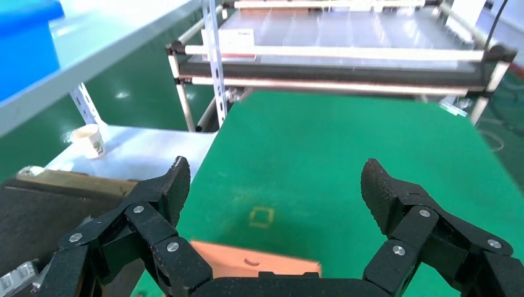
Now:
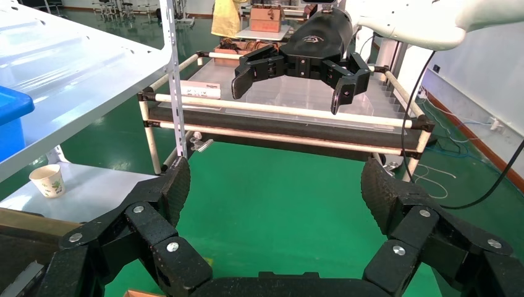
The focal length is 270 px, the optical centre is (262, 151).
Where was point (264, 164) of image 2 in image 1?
[313, 111]
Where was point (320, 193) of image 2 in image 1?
[383, 137]
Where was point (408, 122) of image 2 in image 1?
[478, 55]
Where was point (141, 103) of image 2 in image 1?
[170, 58]
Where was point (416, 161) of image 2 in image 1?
[485, 103]
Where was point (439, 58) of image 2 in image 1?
out of view
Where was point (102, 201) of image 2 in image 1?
[143, 160]
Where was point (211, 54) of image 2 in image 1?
[236, 4]
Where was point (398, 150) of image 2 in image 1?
[464, 90]
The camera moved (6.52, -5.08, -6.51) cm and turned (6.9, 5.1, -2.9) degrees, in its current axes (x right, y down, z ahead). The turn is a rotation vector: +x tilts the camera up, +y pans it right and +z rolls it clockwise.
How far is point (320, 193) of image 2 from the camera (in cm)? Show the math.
Same point in image 1: (383, 137)
Lens distortion: small
Without the rotation = (383, 137) rotated by (-6.9, -5.1, 2.9) degrees = (355, 175)
Parallax in x = 355 - 320 = 35 px
Pixels from centre = 355 - 262 = 93 px
Depth = (focal length * move right - pixels from centre * move ahead) / parallax = (270 * 6.52 - 93 * (-6.51)) / 35 = (1760.4 - (-605.43)) / 35 = 2365.83 / 35 = 67.6 cm
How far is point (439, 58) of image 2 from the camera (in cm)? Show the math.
Same point in image 1: out of view, so can't triangulate
Depth ≈ 303.8 cm
